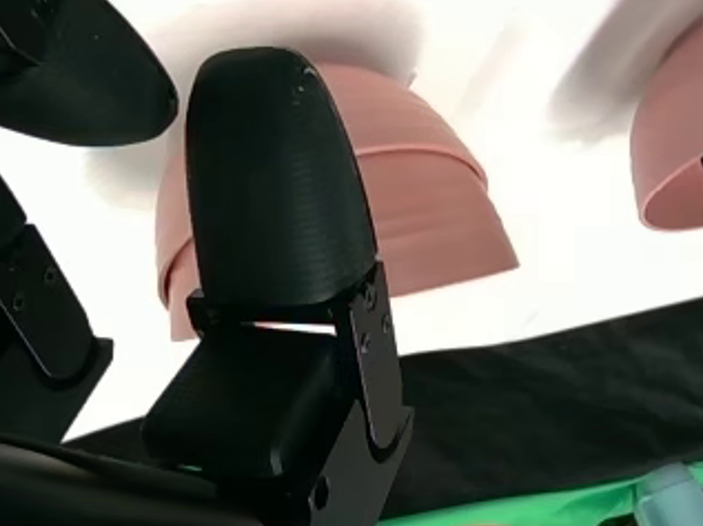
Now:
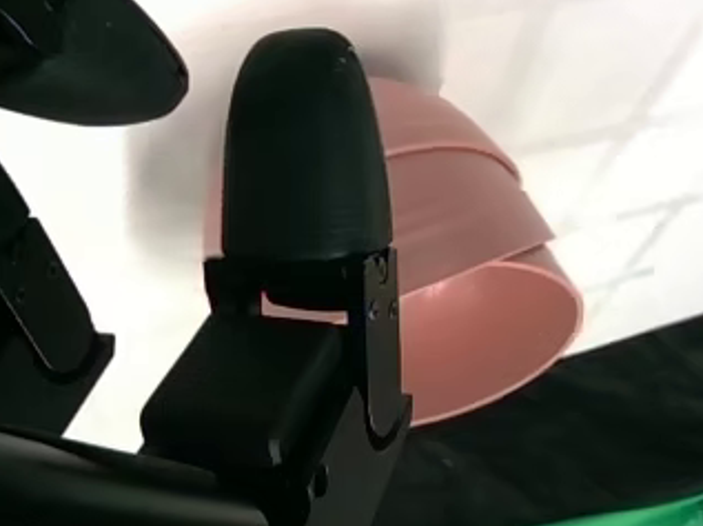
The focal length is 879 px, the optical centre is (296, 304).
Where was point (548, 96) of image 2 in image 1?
[522, 95]
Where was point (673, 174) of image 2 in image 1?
hidden
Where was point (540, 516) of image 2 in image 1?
[475, 490]
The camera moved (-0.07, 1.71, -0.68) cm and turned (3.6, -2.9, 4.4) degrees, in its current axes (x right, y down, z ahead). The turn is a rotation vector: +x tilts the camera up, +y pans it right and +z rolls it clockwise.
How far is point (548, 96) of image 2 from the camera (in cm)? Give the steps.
Match in image 1: (522, 95)
Lens distortion: small
Without the rotation = (522, 95) rotated by (-3.6, 2.9, -4.4) degrees = (552, 132)
Disparity in y = 132 - 96 = 36 px
Pixels from centre = 132 - 304 = -172 px
Depth = (focal length · move down - pixels from centre · move ahead) / disparity = (879 · 1.71 - (-172) · (-0.68)) / 36 = (1503.09 - 116.96) / 36 = 1386.13 / 36 = 38.5 cm
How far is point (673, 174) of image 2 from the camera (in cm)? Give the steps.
Match in image 1: hidden, so can't triangulate
Estimated depth ≈ 49.4 cm
